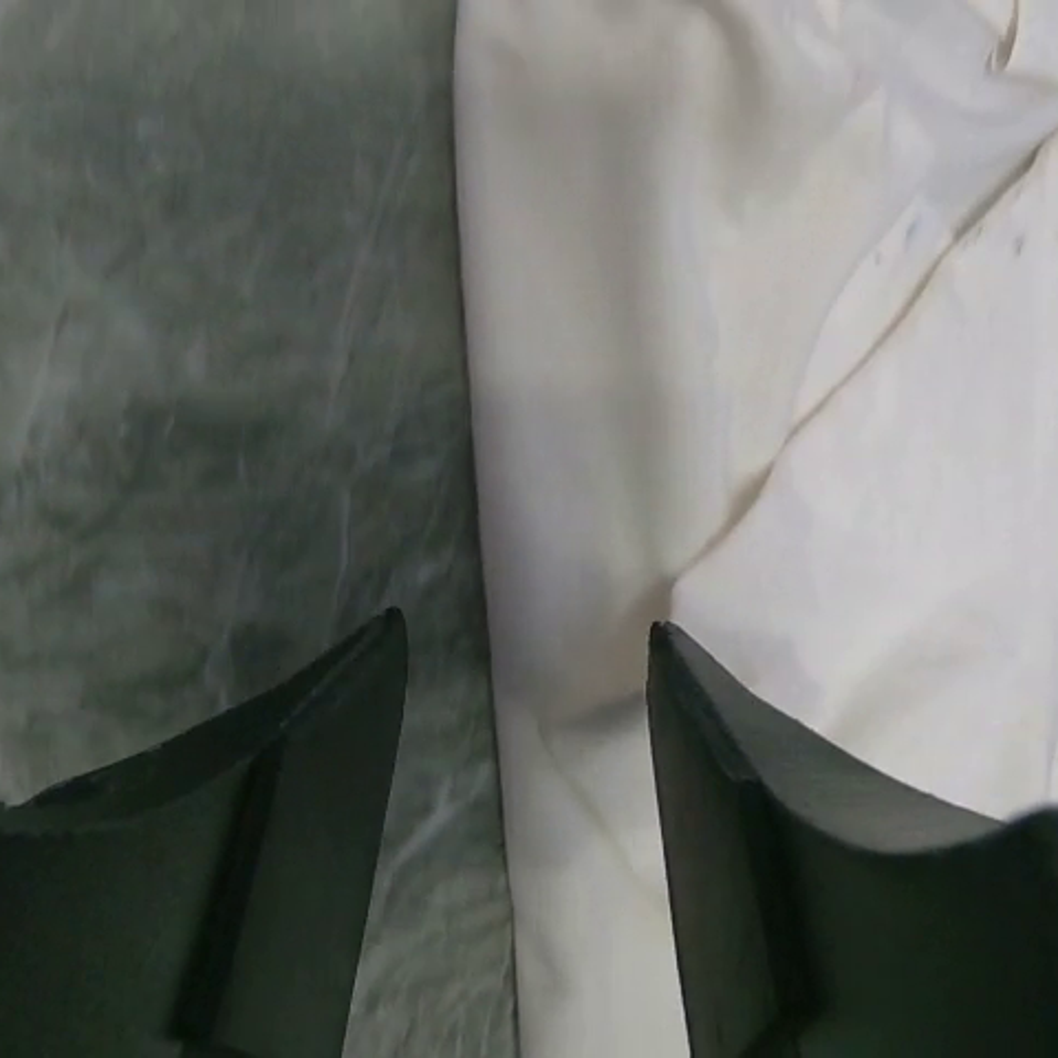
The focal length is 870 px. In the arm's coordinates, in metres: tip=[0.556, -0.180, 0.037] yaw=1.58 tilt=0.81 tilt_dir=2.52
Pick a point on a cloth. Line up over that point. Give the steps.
Cloth: at (858, 296)
Where the gripper would land: (478, 606)
Offset right in the image ≈ 0.093 m
Offset up in the image ≈ 0.058 m
Image right, in the arm's axes = (cos(yaw), sin(yaw)) = (cos(1.58), sin(1.58)) = (-0.009, 1.000)
Image up, in the arm's axes = (-sin(yaw), cos(yaw)) = (-1.000, -0.009)
Move = offset right × image right + offset up × image up = 0.093 × (-0.009, 1.000) + 0.058 × (-1.000, -0.009) = (-0.059, 0.092) m
New position = tip + move = (0.556, -0.180) + (-0.059, 0.092) = (0.497, -0.088) m
Distance to move = √((-0.059)² + 0.092²) = 0.109 m
Lined up to begin with (within 0.02 m)? 0.109 ≥ 0.02, so no
